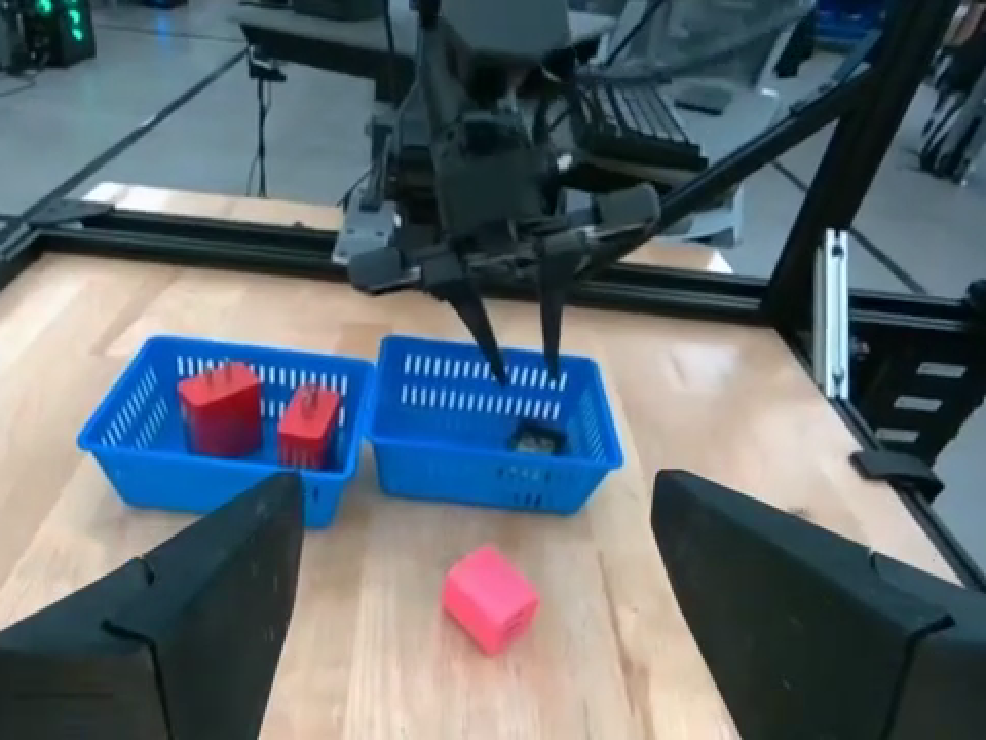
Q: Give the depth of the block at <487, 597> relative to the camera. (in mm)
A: 335 mm
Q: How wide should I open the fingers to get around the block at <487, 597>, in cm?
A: 4.7 cm
